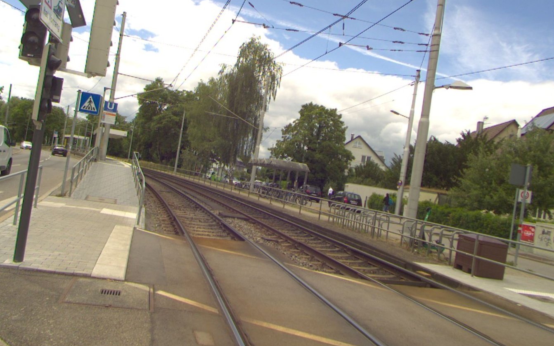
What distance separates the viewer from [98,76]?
482 cm

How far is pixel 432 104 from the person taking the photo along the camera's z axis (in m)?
13.7

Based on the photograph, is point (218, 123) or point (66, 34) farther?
point (218, 123)

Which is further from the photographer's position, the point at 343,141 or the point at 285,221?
the point at 343,141

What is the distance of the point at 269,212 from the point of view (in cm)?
1999

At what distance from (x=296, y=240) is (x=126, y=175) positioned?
36.3 feet

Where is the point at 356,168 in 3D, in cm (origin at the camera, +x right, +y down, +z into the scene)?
(1160, -67, 6170)

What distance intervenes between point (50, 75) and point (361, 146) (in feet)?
221

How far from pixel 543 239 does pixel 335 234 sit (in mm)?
12483

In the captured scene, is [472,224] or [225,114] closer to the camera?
[472,224]

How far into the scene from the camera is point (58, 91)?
15.4 ft

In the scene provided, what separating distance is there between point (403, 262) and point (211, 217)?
22.4 feet

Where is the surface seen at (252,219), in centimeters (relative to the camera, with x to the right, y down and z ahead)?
(-99, 172, 1580)

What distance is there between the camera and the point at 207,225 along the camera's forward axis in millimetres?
12702

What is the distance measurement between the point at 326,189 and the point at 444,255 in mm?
40967

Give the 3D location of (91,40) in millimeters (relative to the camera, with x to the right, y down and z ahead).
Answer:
(-2271, -1565, 4774)

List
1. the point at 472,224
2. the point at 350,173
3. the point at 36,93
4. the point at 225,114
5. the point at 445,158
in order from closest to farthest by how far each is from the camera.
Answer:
the point at 36,93
the point at 472,224
the point at 225,114
the point at 445,158
the point at 350,173

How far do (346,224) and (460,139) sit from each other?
108 feet

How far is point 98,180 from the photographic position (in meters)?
16.1

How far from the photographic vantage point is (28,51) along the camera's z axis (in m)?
4.26

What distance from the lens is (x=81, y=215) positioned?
28.8ft

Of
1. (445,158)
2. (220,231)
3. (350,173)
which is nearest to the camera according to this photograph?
(220,231)

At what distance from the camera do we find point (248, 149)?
4037 centimetres
